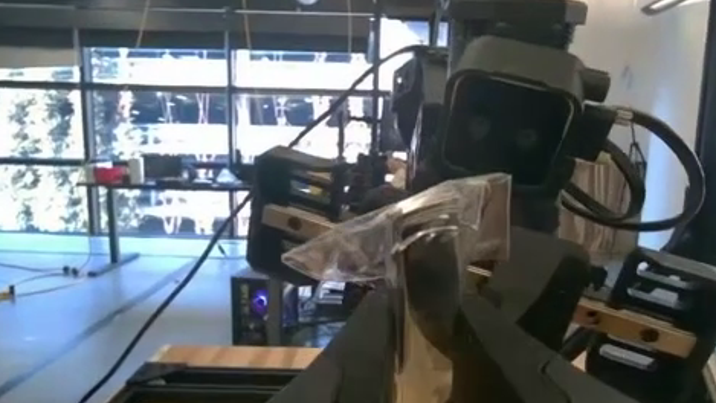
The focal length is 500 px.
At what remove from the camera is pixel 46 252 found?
450.1 centimetres

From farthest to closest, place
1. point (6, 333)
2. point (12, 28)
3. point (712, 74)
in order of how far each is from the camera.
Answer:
point (12, 28), point (6, 333), point (712, 74)

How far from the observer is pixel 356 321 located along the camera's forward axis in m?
0.09

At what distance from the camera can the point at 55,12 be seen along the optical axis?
4439 millimetres

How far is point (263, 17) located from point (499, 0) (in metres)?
4.45

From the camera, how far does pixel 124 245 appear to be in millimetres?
4575

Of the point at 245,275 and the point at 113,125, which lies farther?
the point at 113,125

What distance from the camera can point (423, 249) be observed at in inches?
3.79

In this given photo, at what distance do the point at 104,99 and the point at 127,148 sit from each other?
0.47 metres

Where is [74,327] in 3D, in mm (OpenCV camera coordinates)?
(-1759, 784, 3098)

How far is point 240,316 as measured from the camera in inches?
96.35

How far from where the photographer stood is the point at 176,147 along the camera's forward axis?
444.9 centimetres

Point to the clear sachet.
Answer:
(409,257)

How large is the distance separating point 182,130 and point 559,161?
4.59 metres

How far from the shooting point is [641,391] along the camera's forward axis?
0.599ft

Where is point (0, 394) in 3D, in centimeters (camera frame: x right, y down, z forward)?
(-164.8, 89.4, 230.1)

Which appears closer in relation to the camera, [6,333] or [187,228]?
[6,333]

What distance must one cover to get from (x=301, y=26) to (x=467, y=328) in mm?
4527
